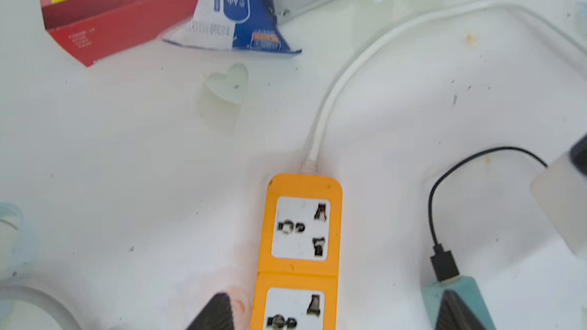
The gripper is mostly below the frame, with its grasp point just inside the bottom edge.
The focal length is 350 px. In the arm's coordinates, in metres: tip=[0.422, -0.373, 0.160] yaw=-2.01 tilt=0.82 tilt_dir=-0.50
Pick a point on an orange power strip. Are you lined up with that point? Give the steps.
Orange power strip: at (295, 302)
Going straight down, the gripper lands at: (327, 280)
Error right in the image ≈ -0.019 m
Error up in the image ≈ -0.010 m
Image right, in the arm's axes = (cos(yaw), sin(yaw)) = (cos(-2.01), sin(-2.01)) = (-0.425, -0.905)
Image up, in the arm's axes = (-sin(yaw), cos(yaw)) = (0.905, -0.425)
Move = error right × image right + error up × image up = -0.019 × (-0.425, -0.905) + (-0.010) × (0.905, -0.425) = (-0.001, 0.021) m
New position = tip + move = (0.422, -0.373) + (-0.001, 0.021) = (0.421, -0.352) m
Distance to move = √((-0.001)² + 0.021²) = 0.021 m
Lined up (within 0.02 m)? 0.021 ≥ 0.02, so no
